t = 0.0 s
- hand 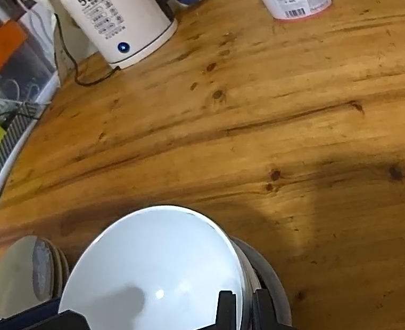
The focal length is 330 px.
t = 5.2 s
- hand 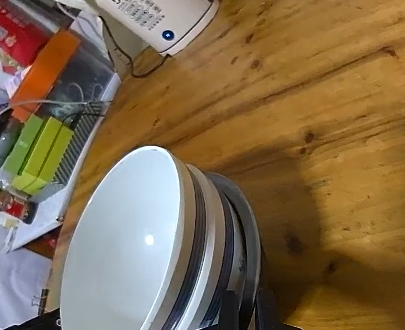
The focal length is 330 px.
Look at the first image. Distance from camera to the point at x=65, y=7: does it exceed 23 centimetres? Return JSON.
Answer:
{"value": true}
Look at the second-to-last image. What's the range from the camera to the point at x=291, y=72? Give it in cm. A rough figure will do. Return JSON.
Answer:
{"value_cm": 32}
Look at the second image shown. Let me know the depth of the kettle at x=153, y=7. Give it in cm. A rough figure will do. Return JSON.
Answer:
{"value_cm": 49}
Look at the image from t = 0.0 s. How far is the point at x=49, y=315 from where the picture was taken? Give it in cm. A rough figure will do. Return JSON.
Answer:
{"value_cm": 16}
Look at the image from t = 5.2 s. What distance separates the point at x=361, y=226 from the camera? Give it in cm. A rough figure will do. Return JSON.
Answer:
{"value_cm": 16}
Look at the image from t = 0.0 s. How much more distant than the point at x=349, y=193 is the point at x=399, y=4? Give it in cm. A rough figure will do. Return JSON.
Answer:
{"value_cm": 11}
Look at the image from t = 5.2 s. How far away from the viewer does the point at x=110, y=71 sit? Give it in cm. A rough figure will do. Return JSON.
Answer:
{"value_cm": 92}
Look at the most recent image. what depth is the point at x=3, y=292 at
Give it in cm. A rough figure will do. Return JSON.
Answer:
{"value_cm": 108}
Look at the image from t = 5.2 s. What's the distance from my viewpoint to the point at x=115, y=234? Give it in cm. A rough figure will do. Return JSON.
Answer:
{"value_cm": 18}
